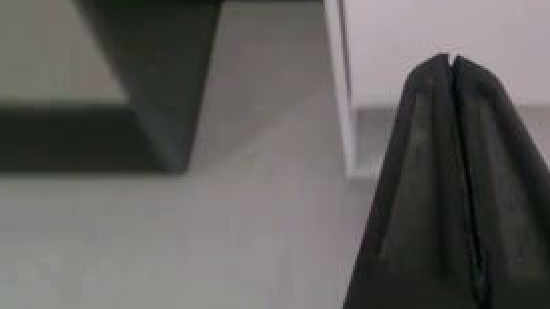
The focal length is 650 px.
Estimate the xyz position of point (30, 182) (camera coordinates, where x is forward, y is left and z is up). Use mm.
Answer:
(712, 238, -26)

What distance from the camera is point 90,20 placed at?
48.8cm

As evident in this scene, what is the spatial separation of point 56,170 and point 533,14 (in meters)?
0.496

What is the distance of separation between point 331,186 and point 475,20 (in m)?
0.271

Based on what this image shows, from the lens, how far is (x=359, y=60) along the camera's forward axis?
0.488 meters

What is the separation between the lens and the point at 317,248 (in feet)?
2.058

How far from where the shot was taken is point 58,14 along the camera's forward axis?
0.484m

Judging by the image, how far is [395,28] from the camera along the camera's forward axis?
45.1 cm

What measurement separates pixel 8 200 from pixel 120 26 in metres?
0.270

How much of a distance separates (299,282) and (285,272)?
16 millimetres

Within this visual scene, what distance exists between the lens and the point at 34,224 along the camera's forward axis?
68.9 cm

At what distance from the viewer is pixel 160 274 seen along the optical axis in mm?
640

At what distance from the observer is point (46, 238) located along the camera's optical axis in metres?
0.679

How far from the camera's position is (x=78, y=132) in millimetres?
704

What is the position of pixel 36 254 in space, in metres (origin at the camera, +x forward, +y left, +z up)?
(0.672, 0.218, -0.092)

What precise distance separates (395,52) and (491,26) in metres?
0.074

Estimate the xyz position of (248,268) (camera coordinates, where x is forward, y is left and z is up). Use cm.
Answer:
(62.9, 2.1, -10.4)
